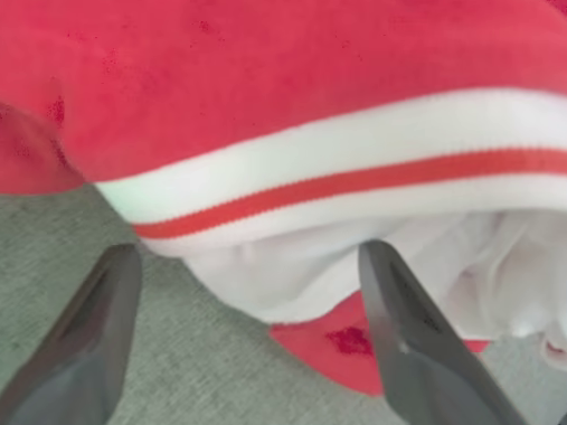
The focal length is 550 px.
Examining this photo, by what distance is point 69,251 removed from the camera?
0.437ft

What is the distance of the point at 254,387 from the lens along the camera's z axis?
0.163m

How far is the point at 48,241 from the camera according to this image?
0.130 metres

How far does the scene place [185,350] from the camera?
15.0 centimetres

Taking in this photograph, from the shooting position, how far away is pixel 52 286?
131 mm

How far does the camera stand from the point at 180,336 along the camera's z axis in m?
0.150

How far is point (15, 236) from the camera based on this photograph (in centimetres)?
12.7
